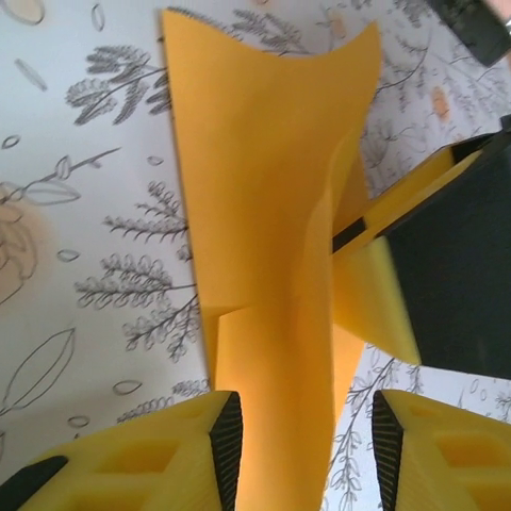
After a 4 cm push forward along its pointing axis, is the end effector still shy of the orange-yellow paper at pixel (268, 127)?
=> yep
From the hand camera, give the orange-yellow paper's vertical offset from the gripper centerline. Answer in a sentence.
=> That's 4.8 cm up, gripper frame.
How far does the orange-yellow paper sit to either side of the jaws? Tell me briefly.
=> 1.3 cm to the left, more or less.
